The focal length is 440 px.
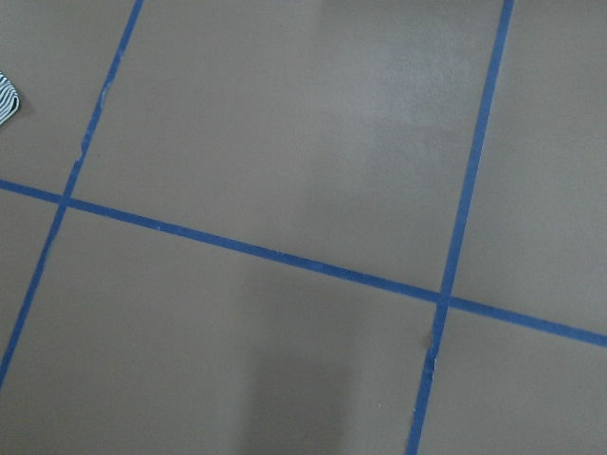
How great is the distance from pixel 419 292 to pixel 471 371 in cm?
8.1

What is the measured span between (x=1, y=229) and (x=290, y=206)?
0.317m

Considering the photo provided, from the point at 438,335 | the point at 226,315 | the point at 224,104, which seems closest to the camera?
the point at 438,335

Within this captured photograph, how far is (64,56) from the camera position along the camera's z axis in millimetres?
507

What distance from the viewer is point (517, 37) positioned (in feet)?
1.458

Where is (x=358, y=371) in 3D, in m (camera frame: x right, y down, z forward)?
(0.050, 0.133, 0.401)

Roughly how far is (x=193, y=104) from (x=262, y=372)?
287 millimetres

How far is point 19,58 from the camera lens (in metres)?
0.515

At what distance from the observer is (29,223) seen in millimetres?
470

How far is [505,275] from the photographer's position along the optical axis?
40.2cm

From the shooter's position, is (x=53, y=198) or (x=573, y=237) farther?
(x=53, y=198)

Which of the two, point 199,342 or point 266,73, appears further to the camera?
point 266,73

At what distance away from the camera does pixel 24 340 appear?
0.445 meters

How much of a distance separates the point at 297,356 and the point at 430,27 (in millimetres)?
361

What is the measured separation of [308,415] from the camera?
398mm

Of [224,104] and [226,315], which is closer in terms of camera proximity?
[226,315]

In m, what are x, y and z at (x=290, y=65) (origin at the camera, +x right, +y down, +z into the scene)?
(-0.015, -0.172, 0.469)

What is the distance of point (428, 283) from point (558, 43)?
0.277 m

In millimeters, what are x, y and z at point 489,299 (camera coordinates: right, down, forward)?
(168, 67, 399)

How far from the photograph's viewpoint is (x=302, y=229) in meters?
0.433

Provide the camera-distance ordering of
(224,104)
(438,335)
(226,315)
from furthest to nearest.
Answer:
(224,104) > (226,315) > (438,335)

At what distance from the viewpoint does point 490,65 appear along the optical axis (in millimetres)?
442
